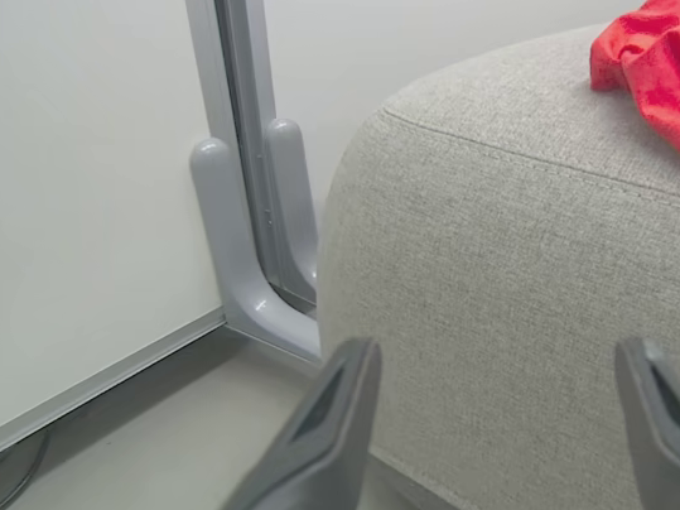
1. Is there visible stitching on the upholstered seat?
Yes, a stitched seam runs along its upper edge.
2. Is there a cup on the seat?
No, there is no cup to be seen on the seat.
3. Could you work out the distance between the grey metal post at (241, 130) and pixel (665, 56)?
17.6 in
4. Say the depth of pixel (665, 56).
9.6 in
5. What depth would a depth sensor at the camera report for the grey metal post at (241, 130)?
24.9 in
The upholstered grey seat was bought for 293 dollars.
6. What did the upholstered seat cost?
The upholstered seat cost 293 dollars.
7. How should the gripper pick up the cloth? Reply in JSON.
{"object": "red cloth", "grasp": "pinch a raised fold", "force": "gentle", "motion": "lift straight up slowly"}
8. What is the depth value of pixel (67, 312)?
21.8 in
